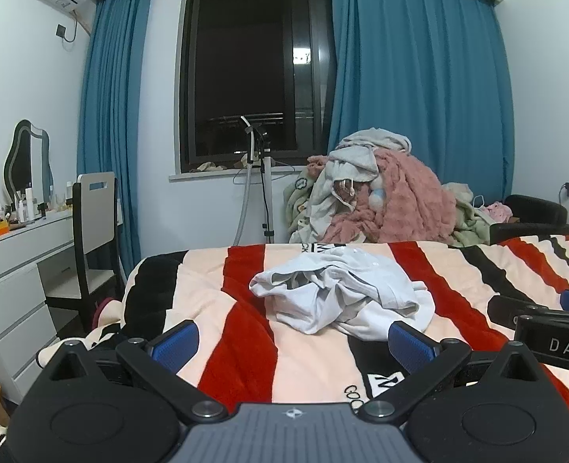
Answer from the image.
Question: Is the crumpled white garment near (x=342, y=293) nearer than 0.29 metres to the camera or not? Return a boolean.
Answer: false

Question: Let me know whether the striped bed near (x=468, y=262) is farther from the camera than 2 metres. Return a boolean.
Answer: false

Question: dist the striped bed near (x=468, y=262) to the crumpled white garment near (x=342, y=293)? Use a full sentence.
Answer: distance from the striped bed near (x=468, y=262) to the crumpled white garment near (x=342, y=293) is roughly 0.49 metres

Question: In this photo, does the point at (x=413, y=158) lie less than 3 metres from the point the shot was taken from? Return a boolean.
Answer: true

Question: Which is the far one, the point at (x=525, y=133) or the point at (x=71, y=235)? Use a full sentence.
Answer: Between the point at (x=525, y=133) and the point at (x=71, y=235), the one lying at greater depth is the point at (x=525, y=133).

